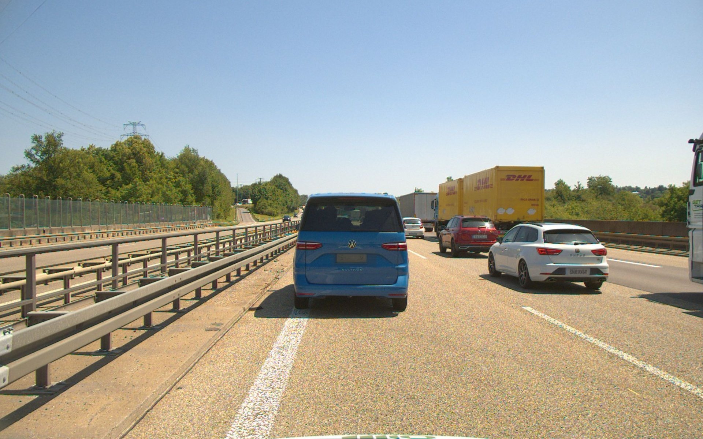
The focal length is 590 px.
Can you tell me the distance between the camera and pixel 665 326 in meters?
8.44

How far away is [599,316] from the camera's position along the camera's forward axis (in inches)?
367

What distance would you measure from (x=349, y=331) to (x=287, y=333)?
2.73 feet

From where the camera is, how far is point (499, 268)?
1527 cm

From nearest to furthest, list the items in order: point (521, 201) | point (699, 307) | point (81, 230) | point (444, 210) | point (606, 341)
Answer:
1. point (606, 341)
2. point (699, 307)
3. point (521, 201)
4. point (444, 210)
5. point (81, 230)

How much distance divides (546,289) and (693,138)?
432 cm

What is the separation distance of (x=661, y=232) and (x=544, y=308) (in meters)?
24.5

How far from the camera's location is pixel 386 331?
7.90m

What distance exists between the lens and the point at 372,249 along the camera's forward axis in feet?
30.1

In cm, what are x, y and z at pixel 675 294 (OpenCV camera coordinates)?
(658, 155, 1223)

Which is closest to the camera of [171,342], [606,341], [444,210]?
[171,342]

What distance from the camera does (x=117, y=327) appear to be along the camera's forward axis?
17.8ft

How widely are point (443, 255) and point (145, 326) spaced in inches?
710

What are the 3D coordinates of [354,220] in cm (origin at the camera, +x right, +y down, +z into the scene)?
(-5, 7, 962)

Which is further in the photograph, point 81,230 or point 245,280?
point 81,230

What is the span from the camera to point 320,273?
917 cm

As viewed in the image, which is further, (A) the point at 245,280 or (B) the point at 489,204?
(B) the point at 489,204

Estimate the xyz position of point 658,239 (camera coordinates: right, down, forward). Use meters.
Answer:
(14.79, 1.09, 29.05)

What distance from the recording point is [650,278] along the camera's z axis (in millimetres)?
15324

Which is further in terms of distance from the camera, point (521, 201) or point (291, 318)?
point (521, 201)

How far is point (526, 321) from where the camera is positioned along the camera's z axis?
8707 mm

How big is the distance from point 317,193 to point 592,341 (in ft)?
14.9

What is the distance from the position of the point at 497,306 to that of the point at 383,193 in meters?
2.80
